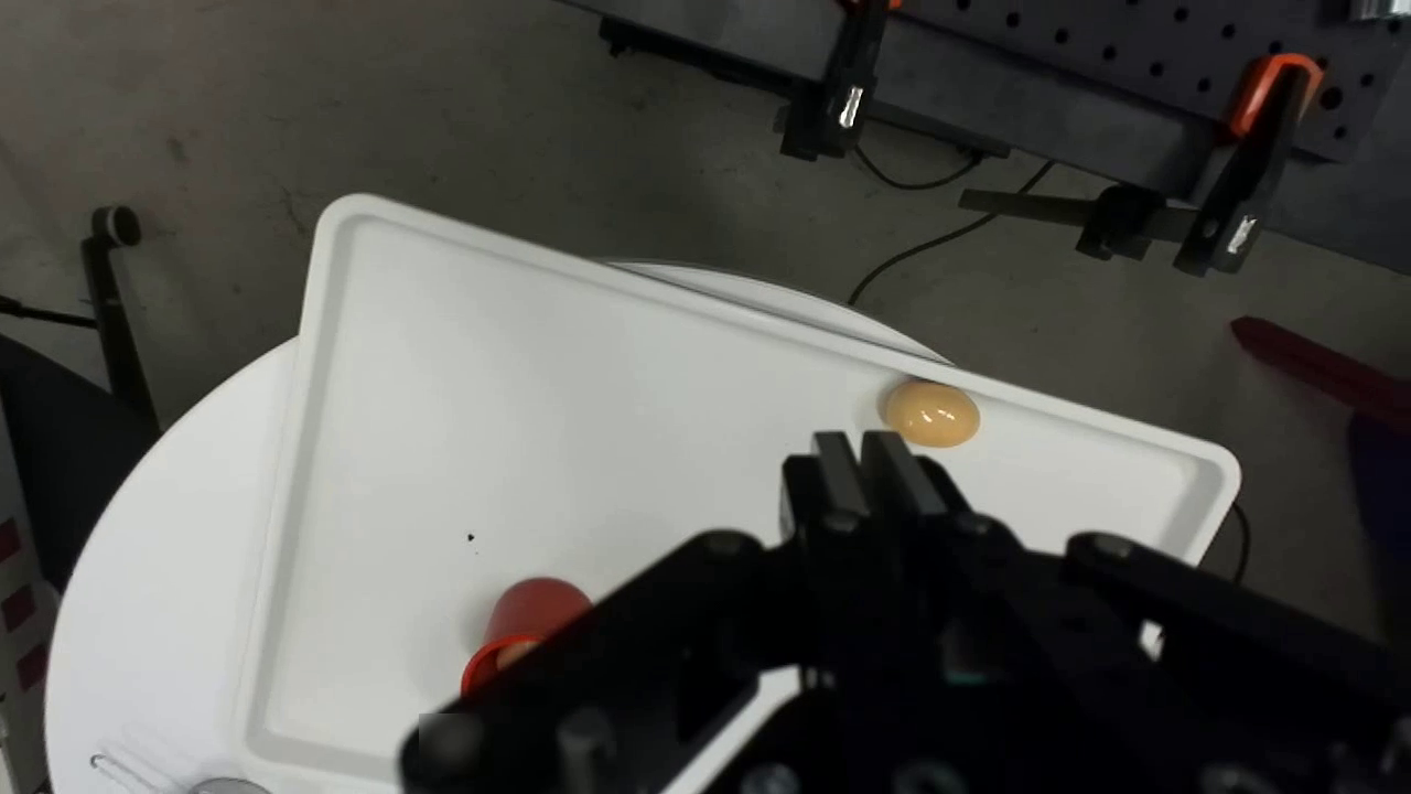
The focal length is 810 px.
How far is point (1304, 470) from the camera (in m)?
1.507
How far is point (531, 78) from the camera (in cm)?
129.6
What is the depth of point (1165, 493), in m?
0.612
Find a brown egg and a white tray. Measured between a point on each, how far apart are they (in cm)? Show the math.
Brown egg: at (933, 415), depth ≈ 55.5 cm
White tray: at (551, 406), depth ≈ 58.6 cm
Offset in the image plane ≈ 26.8 cm
Depth offset = 58.6 - 55.5 = 3.1 cm
Distance = sqrt(offset in the image plane^2 + depth offset^2) = sqrt(26.8^2 + 3.1^2) = 27.0 cm
